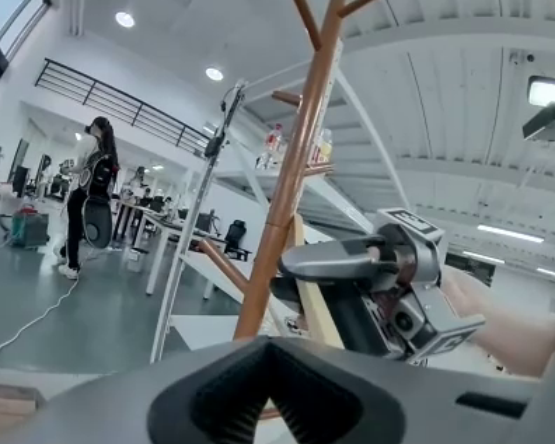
Prompt: Okay, the surface at (97, 338) versus the surface at (367, 324): which one's closer to the camera?
Response: The surface at (367, 324).

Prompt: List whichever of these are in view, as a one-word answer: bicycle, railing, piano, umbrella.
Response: Railing

Prompt: the surface at (205, 140) further from lens than the rack seen at (292, 175)
Response: Yes.

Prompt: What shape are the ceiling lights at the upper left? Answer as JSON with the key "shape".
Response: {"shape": "round"}

Prompt: Please report the distance between the lens and the surface at (386, 321).
Response: 17.7 cm.

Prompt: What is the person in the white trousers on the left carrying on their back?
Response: The person's trousers are black, not white, and they are carrying a large dark bag or case on their back.

